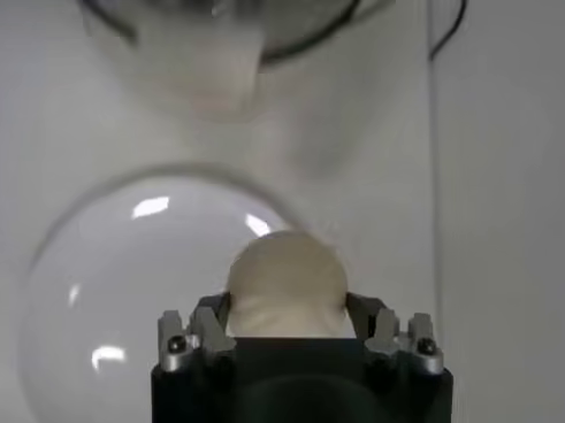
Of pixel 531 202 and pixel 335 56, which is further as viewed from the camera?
pixel 335 56

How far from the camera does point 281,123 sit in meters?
0.456

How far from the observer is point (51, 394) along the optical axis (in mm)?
367

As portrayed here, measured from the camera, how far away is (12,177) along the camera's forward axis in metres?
0.383

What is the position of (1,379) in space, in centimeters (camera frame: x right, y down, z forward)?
(-27.9, 16.7, 36.2)

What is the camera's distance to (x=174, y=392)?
0.128 m

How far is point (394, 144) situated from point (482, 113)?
0.343 ft

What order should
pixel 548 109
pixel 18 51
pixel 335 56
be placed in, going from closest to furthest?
1. pixel 548 109
2. pixel 18 51
3. pixel 335 56

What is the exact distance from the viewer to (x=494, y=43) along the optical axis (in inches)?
16.39

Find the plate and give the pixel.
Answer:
(119, 310)

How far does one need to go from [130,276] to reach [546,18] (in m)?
0.479

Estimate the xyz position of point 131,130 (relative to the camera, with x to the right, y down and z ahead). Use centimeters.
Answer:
(-16.8, -9.0, 41.5)

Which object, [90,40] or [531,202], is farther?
[90,40]

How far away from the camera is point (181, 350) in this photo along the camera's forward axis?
0.466 ft

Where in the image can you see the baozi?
(287,282)

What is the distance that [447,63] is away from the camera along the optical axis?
0.498 m

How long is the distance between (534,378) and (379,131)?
30.9 cm

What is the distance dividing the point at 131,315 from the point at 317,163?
0.889 feet

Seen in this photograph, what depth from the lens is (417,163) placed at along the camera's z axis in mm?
493
